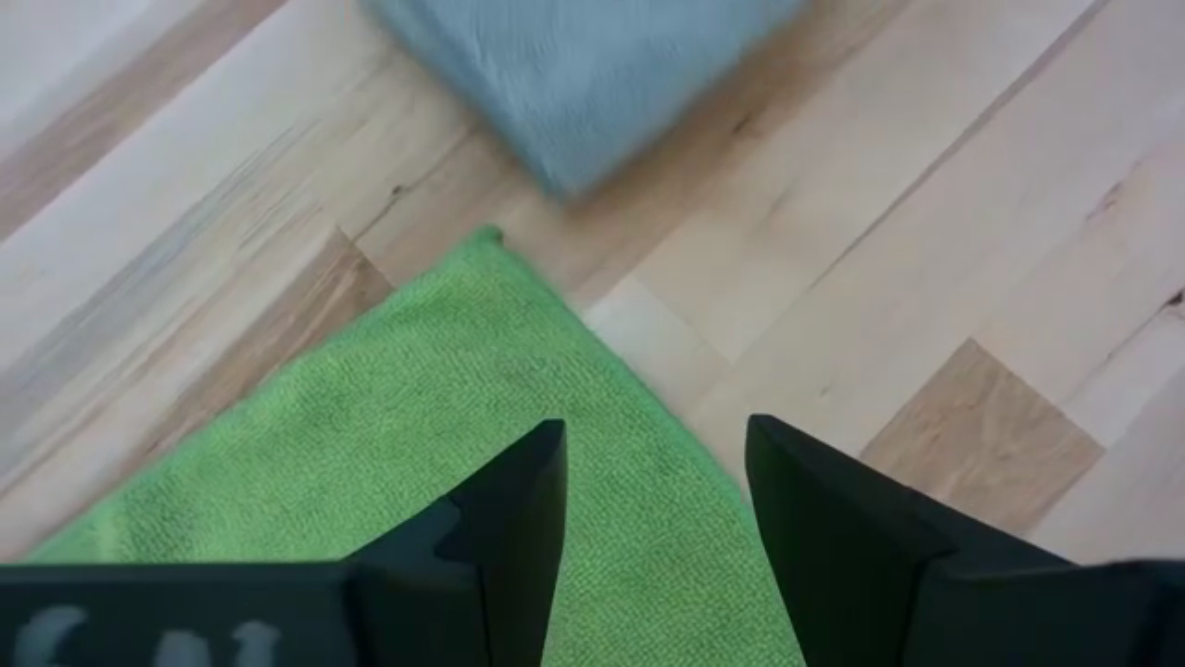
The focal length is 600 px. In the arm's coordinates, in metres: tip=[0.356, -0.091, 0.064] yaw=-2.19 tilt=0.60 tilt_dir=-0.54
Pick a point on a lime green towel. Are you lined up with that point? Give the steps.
Lime green towel: at (410, 427)
Going straight down, the gripper lands at: (646, 463)
Offset right in the image: about -0.073 m
Offset up in the image: about 0.011 m
Image right, in the arm's axes = (cos(yaw), sin(yaw)) = (cos(-2.19), sin(-2.19)) = (-0.580, -0.814)
Image up, in the arm's axes = (-sin(yaw), cos(yaw)) = (0.814, -0.580)
Move = offset right * image right + offset up * image up = -0.073 * (-0.580, -0.814) + 0.011 * (0.814, -0.580) = (0.051, 0.053) m
Goal = tip + move = (0.356, -0.091) + (0.051, 0.053) = (0.407, -0.038) m
Length of the move = sqrt(0.051^2 + 0.053^2) = 0.074 m
Lined up (within 0.02 m)? 0.074 >= 0.02, so no
